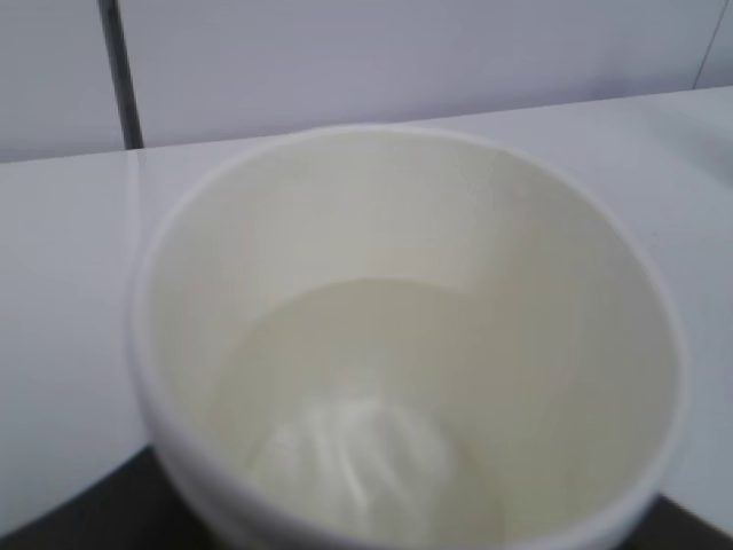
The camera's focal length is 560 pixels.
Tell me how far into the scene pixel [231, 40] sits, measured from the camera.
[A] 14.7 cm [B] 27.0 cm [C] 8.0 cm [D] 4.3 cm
[B] 27.0 cm
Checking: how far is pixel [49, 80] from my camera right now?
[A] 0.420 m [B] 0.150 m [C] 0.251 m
[C] 0.251 m
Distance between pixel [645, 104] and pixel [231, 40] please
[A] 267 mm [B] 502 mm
[A] 267 mm
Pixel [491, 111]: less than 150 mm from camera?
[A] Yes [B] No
[B] No
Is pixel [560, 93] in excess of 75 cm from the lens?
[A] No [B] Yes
[A] No
